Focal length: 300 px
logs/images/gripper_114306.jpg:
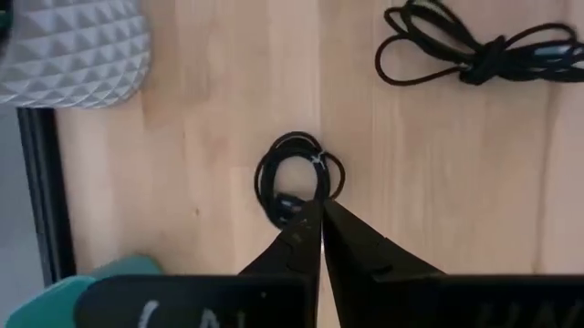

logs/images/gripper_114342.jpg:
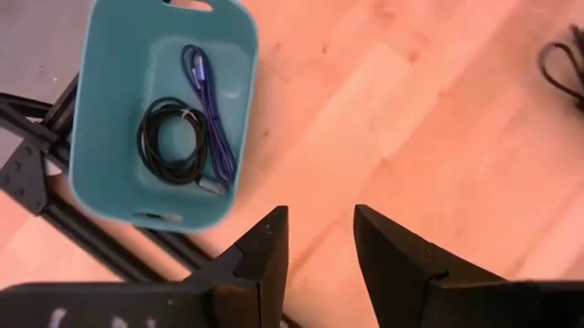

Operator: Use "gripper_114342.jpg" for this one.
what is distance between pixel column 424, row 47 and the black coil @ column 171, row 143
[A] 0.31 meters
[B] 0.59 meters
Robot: A
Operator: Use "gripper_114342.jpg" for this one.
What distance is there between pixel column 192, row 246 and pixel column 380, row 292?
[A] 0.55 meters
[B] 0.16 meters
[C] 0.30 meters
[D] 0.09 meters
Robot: C
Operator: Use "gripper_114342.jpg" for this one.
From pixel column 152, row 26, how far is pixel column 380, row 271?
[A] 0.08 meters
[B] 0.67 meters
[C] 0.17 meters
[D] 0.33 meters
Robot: D
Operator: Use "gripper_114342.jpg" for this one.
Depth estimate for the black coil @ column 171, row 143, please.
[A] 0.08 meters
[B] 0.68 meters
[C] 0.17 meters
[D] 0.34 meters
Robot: D
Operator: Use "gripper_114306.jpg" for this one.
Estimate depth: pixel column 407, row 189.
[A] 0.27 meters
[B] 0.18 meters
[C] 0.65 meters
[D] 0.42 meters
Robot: A
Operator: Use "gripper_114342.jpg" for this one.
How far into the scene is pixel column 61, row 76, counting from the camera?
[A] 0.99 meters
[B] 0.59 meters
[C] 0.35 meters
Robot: A
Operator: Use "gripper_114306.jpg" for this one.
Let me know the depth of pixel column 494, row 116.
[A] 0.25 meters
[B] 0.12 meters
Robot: A
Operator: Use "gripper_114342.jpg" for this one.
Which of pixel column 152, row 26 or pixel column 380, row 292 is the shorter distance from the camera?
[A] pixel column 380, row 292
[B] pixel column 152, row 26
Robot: A
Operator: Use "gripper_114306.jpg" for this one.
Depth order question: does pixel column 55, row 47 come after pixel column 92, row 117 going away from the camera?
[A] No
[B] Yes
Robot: A
